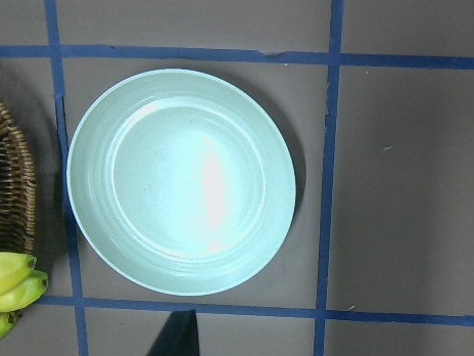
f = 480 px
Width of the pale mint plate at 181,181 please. 19.3 cm
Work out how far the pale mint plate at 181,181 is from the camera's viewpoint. 42.3 cm
